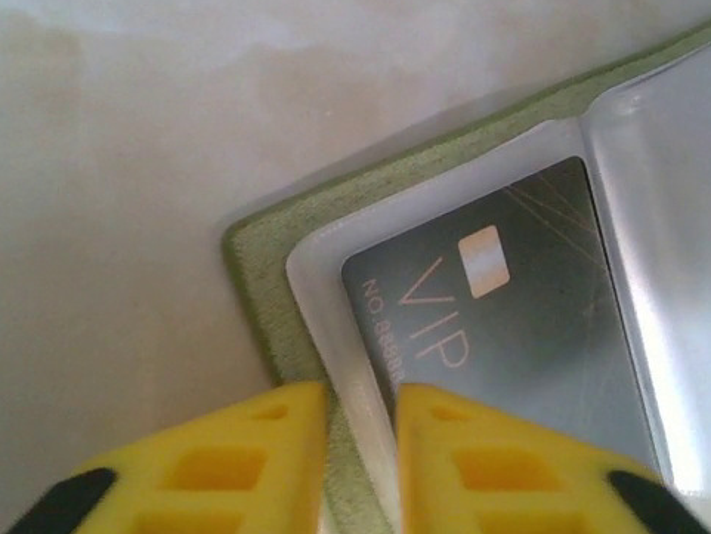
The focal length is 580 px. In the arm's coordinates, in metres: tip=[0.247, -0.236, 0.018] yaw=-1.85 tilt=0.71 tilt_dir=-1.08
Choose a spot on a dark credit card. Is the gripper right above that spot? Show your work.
Dark credit card: pixel (513, 283)
Where the gripper would land: (351, 406)
Offset right in the image ≈ 0.031 m
Offset up in the image ≈ 0.018 m
Image right, in the arm's axes = (cos(yaw), sin(yaw)) = (cos(-1.85), sin(-1.85)) = (-0.276, -0.961)
Image up, in the arm's axes = (-sin(yaw), cos(yaw)) = (0.961, -0.276)
Move = offset right * image right + offset up * image up = 0.031 * (-0.276, -0.961) + 0.018 * (0.961, -0.276) = (0.009, -0.035) m
Goal = tip + move = (0.247, -0.236) + (0.009, -0.035) = (0.256, -0.271) m
Distance to move = sqrt(0.009^2 + (-0.035)^2) = 0.036 m
Lined up (within 0.02 m)? 0.036 >= 0.02, so no
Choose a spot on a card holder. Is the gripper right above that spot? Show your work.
Card holder: pixel (252, 277)
Where the gripper would land: (351, 406)
Offset right in the image ≈ -0.017 m
Offset up in the image ≈ 0.021 m
Image right, in the arm's axes = (cos(yaw), sin(yaw)) = (cos(-1.85), sin(-1.85)) = (-0.276, -0.961)
Image up, in the arm's axes = (-sin(yaw), cos(yaw)) = (0.961, -0.276)
Move = offset right * image right + offset up * image up = -0.017 * (-0.276, -0.961) + 0.021 * (0.961, -0.276) = (0.025, 0.011) m
Goal = tip + move = (0.247, -0.236) + (0.025, 0.011) = (0.272, -0.225) m
Distance to move = sqrt(0.025^2 + 0.011^2) = 0.027 m
Lined up (within 0.02 m)? 0.027 >= 0.02, so no
